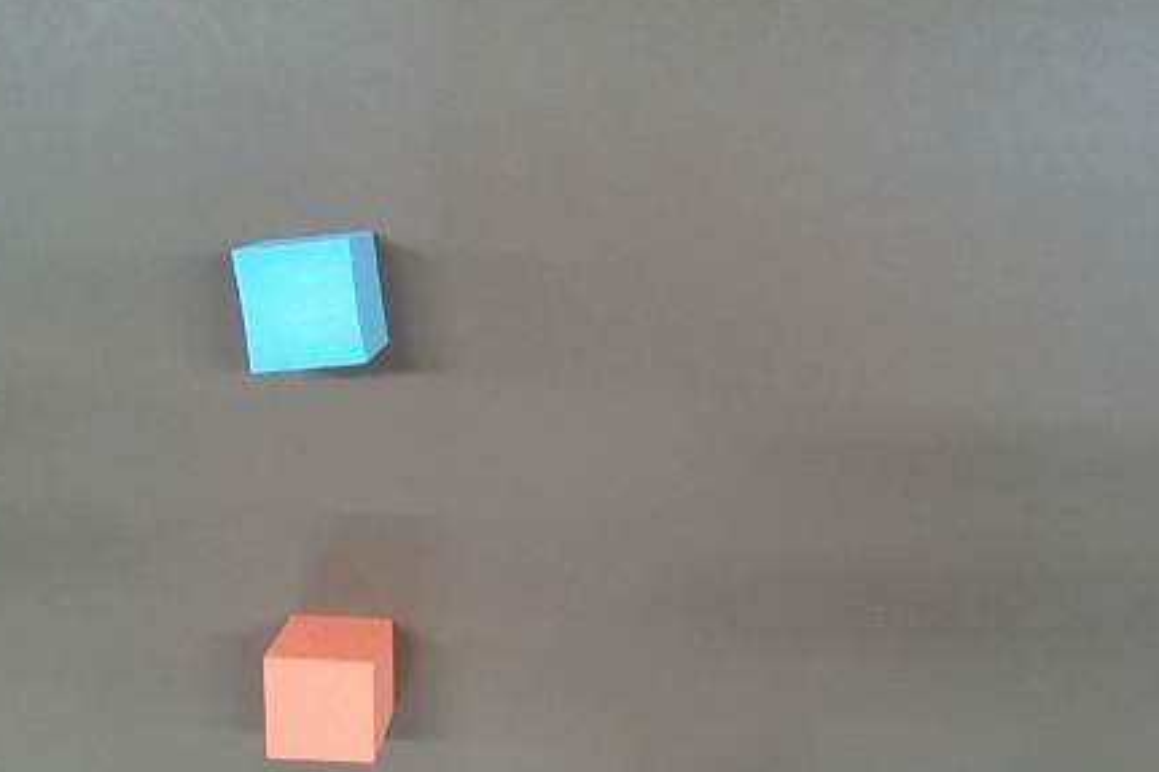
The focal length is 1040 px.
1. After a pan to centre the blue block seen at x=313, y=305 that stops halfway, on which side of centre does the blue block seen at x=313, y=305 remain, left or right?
Left
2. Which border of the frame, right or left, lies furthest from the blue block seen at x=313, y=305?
Right
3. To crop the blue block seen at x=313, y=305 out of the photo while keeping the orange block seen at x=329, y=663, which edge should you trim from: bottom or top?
Top
